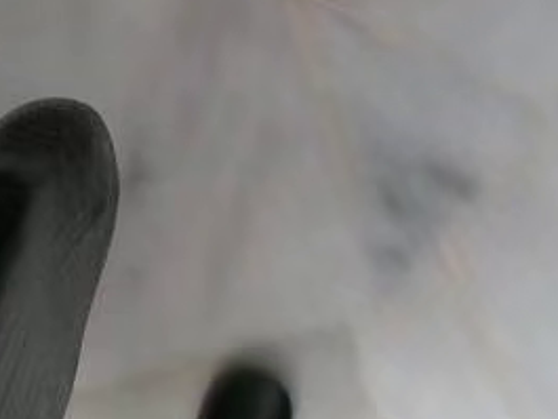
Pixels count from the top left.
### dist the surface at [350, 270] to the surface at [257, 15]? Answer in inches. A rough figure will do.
~8in

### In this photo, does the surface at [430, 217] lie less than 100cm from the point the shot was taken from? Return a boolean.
True

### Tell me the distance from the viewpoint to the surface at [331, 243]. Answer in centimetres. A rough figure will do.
~67cm

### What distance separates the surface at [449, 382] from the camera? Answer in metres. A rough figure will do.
~0.67m

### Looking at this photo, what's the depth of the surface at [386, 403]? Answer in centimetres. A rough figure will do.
~67cm

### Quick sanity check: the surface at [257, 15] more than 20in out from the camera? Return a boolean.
True

